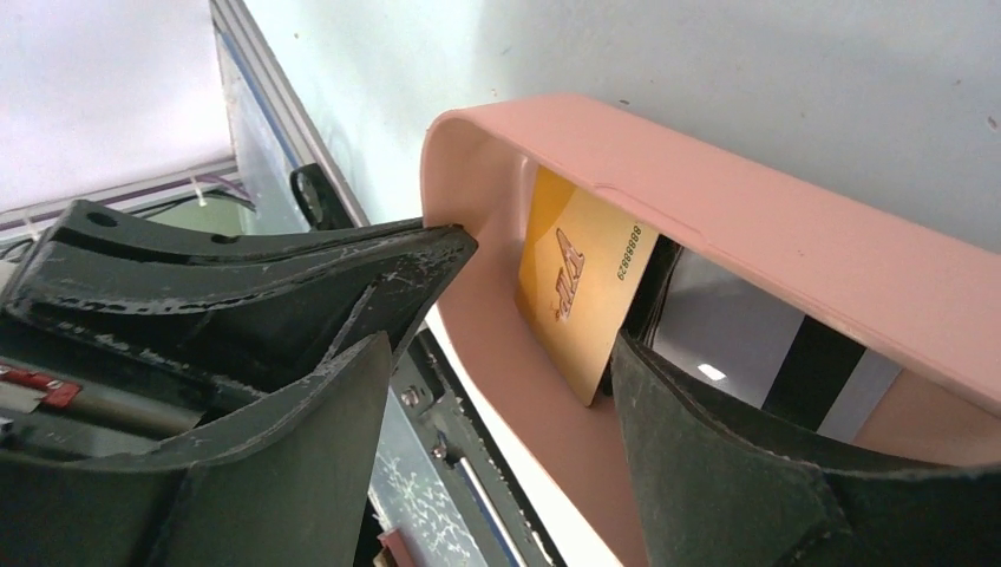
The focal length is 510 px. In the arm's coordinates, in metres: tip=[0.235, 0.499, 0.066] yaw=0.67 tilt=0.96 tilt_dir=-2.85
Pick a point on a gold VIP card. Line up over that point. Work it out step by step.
Gold VIP card: pixel (589, 245)
Going straight down, the gripper lands at: (569, 307)
Error right in the image: about 0.006 m
Error up in the image: about 0.025 m
Image right, in the arm's axes = (cos(yaw), sin(yaw)) = (cos(0.67), sin(0.67)) = (0.784, 0.621)
Image up, in the arm's axes = (-sin(yaw), cos(yaw)) = (-0.621, 0.784)
Move = error right * image right + error up * image up = 0.006 * (0.784, 0.621) + 0.025 * (-0.621, 0.784) = (-0.011, 0.023) m
Target = tip + move = (0.235, 0.499) + (-0.011, 0.023) = (0.224, 0.522) m
Distance to move = sqrt((-0.011)^2 + 0.023^2) = 0.025 m
Lined up already (within 0.02 m)? 0.025 >= 0.02, so no
